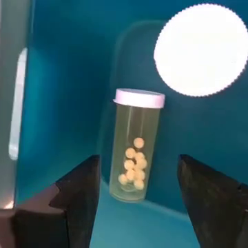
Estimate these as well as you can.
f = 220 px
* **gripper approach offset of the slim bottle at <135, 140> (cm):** 1.6
